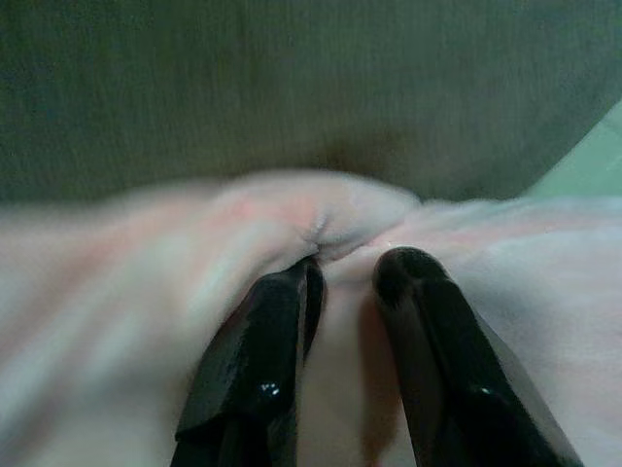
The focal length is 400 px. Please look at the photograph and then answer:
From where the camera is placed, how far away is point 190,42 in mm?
81

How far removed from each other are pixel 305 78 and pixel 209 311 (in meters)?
0.057

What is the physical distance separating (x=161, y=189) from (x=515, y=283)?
0.095m

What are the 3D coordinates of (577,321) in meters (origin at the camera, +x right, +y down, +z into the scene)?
(0.068, 0.022, 0.100)

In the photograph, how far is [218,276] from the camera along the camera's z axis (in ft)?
0.265

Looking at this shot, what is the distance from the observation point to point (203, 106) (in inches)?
3.58

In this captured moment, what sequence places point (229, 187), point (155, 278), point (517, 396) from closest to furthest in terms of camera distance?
1. point (517, 396)
2. point (155, 278)
3. point (229, 187)

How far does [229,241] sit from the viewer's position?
8.6cm

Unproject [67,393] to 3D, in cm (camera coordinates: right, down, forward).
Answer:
(-4.4, 2.8, 7.2)

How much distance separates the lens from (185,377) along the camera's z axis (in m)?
0.077

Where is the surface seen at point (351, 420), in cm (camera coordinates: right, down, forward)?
(0.9, 4.4, 9.4)

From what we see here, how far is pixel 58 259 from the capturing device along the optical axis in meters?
0.079

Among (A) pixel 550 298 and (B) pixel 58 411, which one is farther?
(A) pixel 550 298

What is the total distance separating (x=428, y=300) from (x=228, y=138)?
5.9 centimetres

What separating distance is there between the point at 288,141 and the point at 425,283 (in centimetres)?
5.0

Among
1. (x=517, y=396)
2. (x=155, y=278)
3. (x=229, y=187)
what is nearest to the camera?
(x=517, y=396)

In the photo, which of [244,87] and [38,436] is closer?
[38,436]

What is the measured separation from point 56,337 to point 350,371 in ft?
0.214

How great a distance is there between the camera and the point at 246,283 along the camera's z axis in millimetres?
82

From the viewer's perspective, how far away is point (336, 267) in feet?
0.357

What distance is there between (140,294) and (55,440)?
0.094 feet

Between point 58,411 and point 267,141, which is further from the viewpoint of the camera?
point 267,141

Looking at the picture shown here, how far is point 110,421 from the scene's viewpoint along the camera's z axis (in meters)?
0.073
